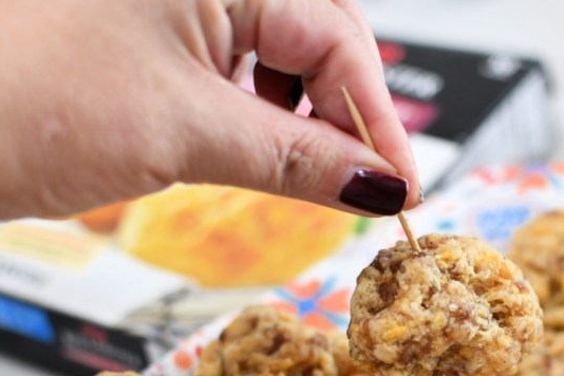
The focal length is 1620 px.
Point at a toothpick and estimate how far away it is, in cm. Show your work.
Pixel: (372, 147)
Opposite edges: (342, 88), (416, 252)
Apparent size = √((416 - 342)² + (252 - 88)²) = 180 px
Real size ≈ 4.0 cm
Depth = focal length · real size / apparent size = 1620 · 4.0 / 180 = 36.0 cm
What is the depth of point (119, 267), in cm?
54.1
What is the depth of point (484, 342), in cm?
36.8
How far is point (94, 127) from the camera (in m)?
0.336
